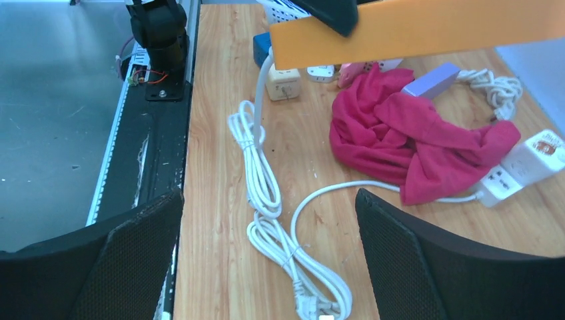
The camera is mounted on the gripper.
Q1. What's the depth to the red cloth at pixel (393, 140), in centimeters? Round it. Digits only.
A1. 47

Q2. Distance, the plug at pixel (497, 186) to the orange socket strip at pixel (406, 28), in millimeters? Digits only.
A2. 413

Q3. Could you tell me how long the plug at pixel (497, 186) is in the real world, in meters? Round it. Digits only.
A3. 0.06

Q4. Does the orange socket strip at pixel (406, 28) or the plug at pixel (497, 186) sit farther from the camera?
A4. plug

